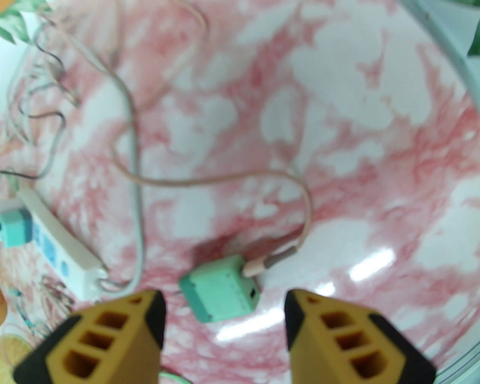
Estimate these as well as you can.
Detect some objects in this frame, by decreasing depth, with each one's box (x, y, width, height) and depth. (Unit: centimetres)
1. black cable: [0, 111, 66, 69]; 25.7 cm
2. white power cord: [57, 26, 89, 272]; 21.8 cm
3. white power strip: [17, 188, 91, 113]; 20.3 cm
4. green charger cube: [179, 255, 81, 68]; 15.3 cm
5. beige cable: [53, 0, 260, 277]; 15.2 cm

